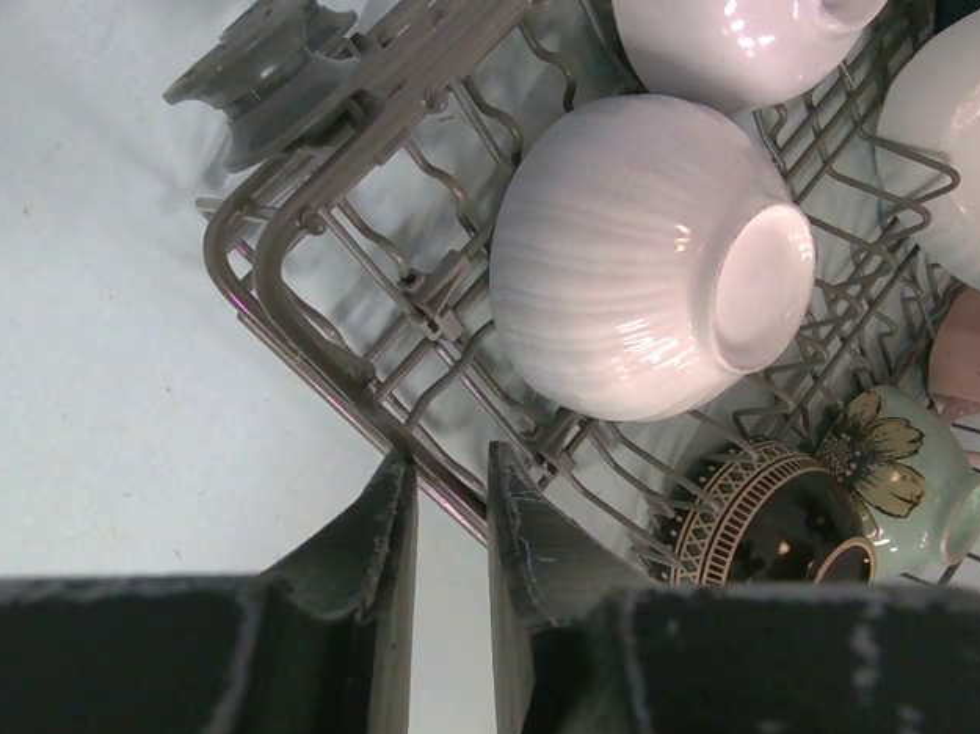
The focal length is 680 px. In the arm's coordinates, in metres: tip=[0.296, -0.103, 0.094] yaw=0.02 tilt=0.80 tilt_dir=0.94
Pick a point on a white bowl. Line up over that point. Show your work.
White bowl: pixel (653, 262)
Going straight down, the gripper lands at: (316, 371)
Gap right in the image ≈ 0.080 m
Gap up in the image ≈ 0.036 m
Image right, in the arm's axes = (cos(yaw), sin(yaw)) = (cos(0.02), sin(0.02)) = (1.000, 0.020)
Image up, in the arm's axes = (-sin(yaw), cos(yaw)) = (-0.020, 1.000)
Move = gap right × image right + gap up × image up = 0.080 × (1.000, 0.020) + 0.036 × (-0.020, 1.000) = (0.079, 0.038) m
New position = tip + move = (0.296, -0.103) + (0.079, 0.038) = (0.375, -0.065) m
Length of the move = √(0.079² + 0.038²) = 0.088 m
Lined up to begin with (within 0.02 m)? 0.088 ≥ 0.02, so no
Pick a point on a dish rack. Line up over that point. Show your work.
Dish rack: pixel (352, 226)
Going straight down, the gripper lands at: (316, 371)
Gap right in the image ≈ 0.013 m
Gap up in the image ≈ 0.047 m
Image right, in the arm's axes = (cos(yaw), sin(yaw)) = (cos(0.02), sin(0.02)) = (1.000, 0.020)
Image up, in the arm's axes = (-sin(yaw), cos(yaw)) = (-0.020, 1.000)
Move = gap right × image right + gap up × image up = 0.013 × (1.000, 0.020) + 0.047 × (-0.020, 1.000) = (0.012, 0.047) m
New position = tip + move = (0.296, -0.103) + (0.012, 0.047) = (0.308, -0.056) m
Length of the move = √(0.012² + 0.047²) = 0.049 m
Lined up to begin with (within 0.02 m)? 0.049 ≥ 0.02, so no
